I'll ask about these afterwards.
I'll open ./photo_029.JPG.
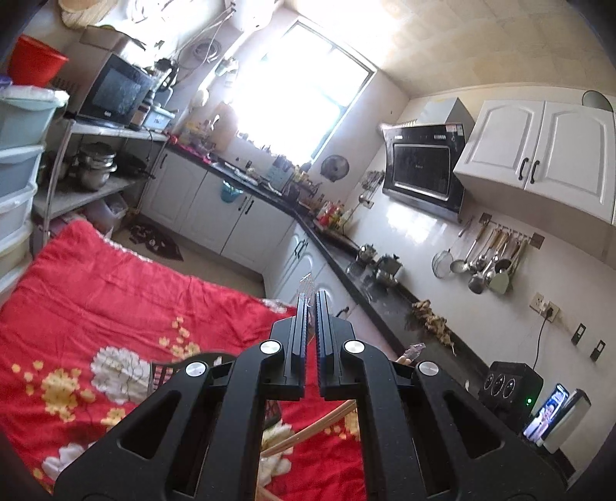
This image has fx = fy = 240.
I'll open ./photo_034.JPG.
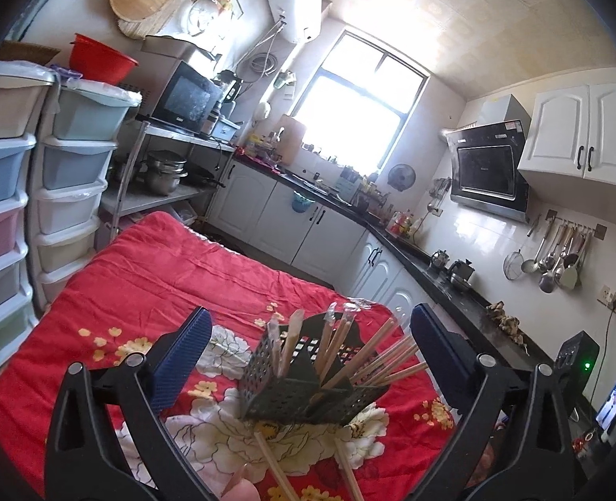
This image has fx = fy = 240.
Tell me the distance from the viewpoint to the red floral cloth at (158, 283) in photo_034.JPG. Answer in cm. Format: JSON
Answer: {"estimate_cm": 38}
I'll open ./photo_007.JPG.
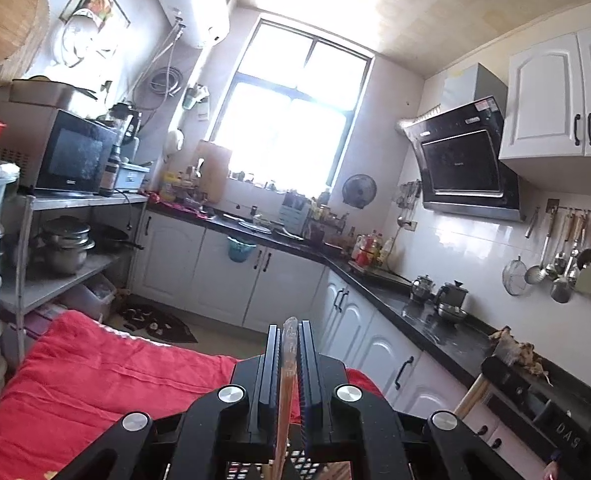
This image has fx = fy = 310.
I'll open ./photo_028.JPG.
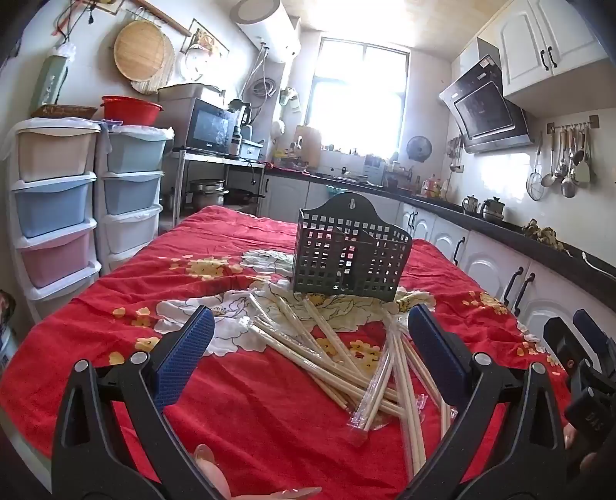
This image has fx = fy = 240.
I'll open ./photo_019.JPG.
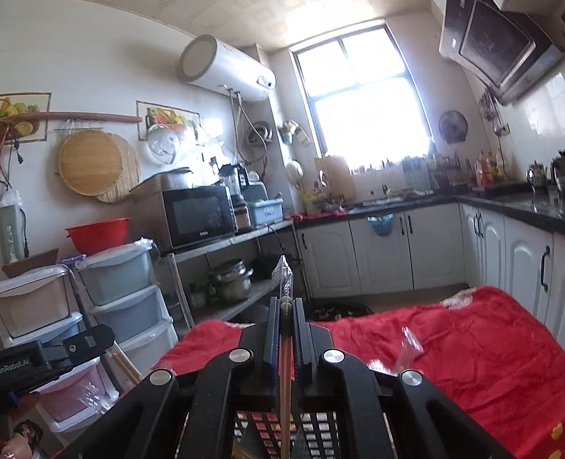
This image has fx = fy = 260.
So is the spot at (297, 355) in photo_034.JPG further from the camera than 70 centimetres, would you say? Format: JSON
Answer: {"estimate": false}
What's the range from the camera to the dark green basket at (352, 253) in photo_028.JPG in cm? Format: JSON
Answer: {"estimate_cm": 35}
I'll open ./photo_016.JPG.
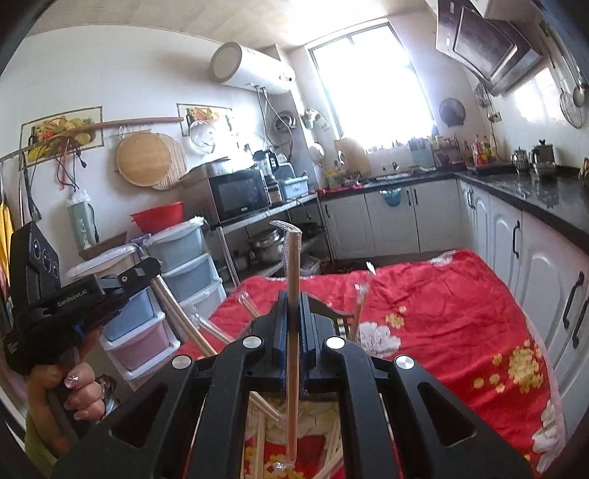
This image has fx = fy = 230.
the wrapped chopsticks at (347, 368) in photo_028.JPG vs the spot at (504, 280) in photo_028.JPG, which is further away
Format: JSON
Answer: {"estimate": "spot at (504, 280) in photo_028.JPG"}
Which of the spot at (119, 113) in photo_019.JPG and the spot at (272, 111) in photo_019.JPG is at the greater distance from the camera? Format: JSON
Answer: {"estimate": "spot at (272, 111) in photo_019.JPG"}
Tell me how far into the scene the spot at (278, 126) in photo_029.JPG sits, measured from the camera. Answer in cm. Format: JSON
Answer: {"estimate_cm": 225}
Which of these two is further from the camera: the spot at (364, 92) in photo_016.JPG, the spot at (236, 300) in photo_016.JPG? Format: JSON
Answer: {"estimate": "spot at (364, 92) in photo_016.JPG"}
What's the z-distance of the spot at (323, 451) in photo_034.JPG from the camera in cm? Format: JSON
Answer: {"estimate_cm": 25}
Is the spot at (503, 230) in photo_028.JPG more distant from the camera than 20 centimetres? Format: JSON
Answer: {"estimate": true}
